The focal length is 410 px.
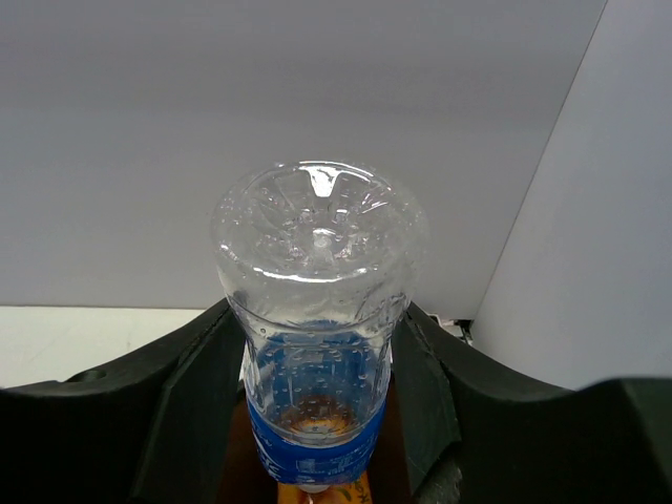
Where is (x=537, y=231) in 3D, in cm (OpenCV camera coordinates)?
(23.9, -3.2, 48.6)

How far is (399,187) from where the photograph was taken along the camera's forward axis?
495mm

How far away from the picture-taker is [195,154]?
1.516ft

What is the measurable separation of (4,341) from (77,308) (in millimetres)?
93

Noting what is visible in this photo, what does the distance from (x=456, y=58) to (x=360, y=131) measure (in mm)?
120

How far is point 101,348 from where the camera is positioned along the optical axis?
55.3 centimetres

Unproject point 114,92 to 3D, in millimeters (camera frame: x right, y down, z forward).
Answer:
(-226, -169, 416)

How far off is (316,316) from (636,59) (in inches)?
15.67

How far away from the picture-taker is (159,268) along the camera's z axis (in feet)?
1.847

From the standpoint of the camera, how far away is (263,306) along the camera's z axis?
0.351 feet

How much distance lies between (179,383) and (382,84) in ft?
1.326

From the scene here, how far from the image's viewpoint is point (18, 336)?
0.557m

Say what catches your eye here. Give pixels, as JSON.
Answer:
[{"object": "held bottle", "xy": [318, 454]}]

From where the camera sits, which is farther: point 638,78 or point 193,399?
point 638,78

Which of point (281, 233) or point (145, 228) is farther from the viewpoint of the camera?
point (145, 228)

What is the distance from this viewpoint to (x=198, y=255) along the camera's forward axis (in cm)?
55.2

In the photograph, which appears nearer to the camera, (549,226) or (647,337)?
(647,337)

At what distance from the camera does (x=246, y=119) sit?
1.443 ft
